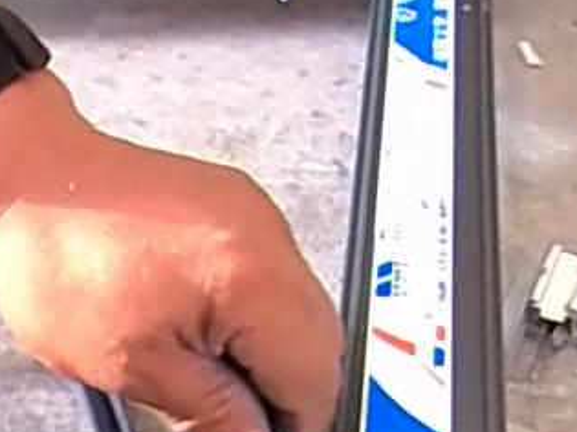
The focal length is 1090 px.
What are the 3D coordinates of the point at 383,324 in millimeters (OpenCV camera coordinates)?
(34, 38, 382)

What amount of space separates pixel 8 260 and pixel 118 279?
3.7cm

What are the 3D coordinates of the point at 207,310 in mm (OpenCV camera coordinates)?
(-24, 28, 324)

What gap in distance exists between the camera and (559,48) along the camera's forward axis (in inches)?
26.54

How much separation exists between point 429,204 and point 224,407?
124 mm

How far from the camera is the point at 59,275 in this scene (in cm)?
32.7

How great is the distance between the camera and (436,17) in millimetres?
513

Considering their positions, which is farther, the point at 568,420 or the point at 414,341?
the point at 568,420

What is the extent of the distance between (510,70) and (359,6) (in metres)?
0.130

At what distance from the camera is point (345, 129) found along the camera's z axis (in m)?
0.647

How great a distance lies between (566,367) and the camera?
48.3 centimetres

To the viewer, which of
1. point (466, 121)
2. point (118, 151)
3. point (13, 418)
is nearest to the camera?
point (118, 151)

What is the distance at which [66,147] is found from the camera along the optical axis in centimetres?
35.3

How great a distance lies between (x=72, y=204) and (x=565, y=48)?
0.429 m

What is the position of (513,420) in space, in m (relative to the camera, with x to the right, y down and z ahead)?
(0.099, 0.090, 0.470)

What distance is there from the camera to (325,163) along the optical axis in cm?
62.5

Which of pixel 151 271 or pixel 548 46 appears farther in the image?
pixel 548 46

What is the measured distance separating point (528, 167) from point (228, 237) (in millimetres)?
302

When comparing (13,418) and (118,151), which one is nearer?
(118,151)

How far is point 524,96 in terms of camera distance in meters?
0.638

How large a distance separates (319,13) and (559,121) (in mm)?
220

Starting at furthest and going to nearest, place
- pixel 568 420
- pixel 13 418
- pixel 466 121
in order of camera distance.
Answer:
pixel 466 121 → pixel 13 418 → pixel 568 420

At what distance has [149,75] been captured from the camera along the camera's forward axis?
0.725m
